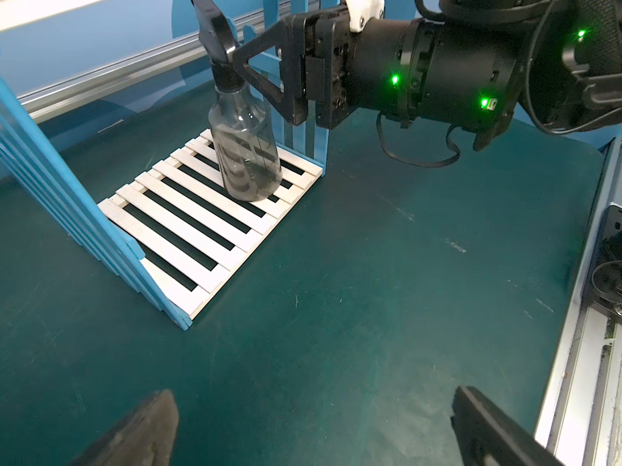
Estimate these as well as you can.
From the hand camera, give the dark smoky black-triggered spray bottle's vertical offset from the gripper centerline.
Estimate: 47 millimeters up.
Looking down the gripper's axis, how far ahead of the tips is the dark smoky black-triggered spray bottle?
About 258 millimeters.
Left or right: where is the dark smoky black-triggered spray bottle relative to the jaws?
From what I can see, left.
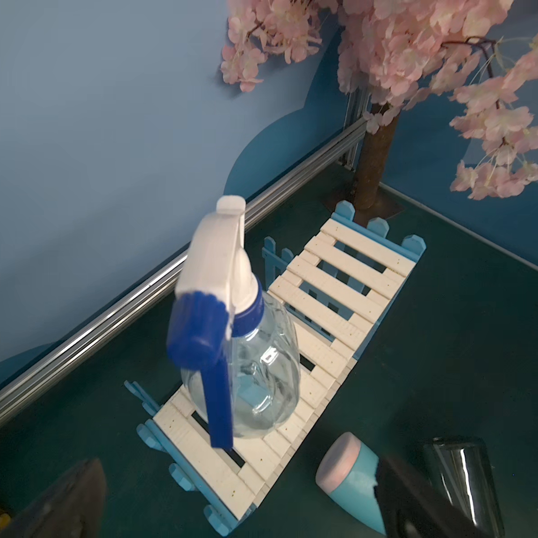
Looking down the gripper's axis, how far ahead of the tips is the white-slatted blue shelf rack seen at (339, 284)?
About 211 millimeters.
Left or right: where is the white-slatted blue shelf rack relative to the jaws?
From what I can see, right.
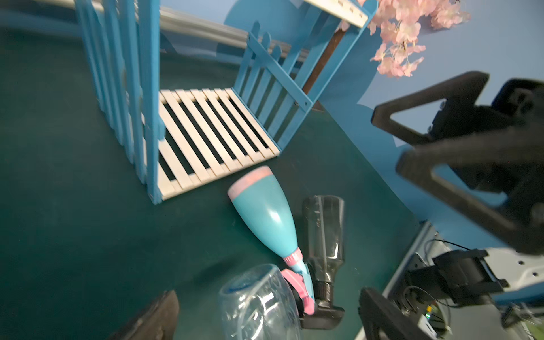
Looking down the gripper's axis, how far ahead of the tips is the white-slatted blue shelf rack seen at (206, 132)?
About 305 millimeters.
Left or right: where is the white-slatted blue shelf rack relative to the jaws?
From what I can see, left.
